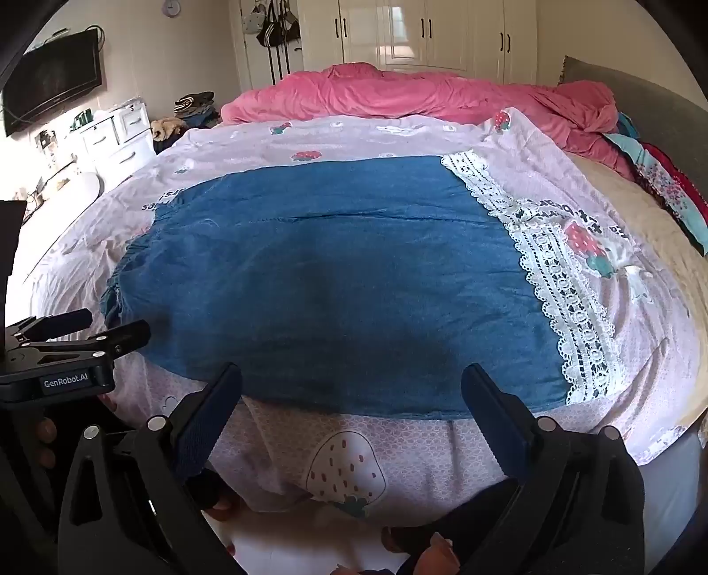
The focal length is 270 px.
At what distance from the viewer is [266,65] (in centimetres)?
232.6

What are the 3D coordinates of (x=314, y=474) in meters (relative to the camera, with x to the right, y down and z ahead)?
(-0.023, 0.113, 0.138)

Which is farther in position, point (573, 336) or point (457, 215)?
point (457, 215)

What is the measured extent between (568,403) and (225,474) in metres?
0.24

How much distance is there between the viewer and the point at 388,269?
217 mm

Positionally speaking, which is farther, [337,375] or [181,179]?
[181,179]

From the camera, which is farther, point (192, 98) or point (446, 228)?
point (192, 98)

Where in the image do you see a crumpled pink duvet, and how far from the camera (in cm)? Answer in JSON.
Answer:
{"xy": [421, 93], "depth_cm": 67.2}

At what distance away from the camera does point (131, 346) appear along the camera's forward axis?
0.13m

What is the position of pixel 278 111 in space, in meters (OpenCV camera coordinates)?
(-0.245, -0.598, 0.738)

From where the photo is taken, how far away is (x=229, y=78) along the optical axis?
87.34 inches

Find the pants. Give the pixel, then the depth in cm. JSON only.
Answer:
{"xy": [336, 283], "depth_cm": 20.9}

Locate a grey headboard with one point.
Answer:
[637,88]

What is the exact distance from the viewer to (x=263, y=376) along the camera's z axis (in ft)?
0.53

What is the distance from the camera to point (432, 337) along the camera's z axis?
0.17 metres

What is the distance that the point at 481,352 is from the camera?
0.16 metres

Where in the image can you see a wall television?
(53, 84)

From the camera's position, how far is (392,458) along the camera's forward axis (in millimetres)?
144

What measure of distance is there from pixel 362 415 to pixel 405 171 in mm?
348

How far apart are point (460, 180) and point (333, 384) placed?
1.156 feet

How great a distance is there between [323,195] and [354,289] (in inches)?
6.45
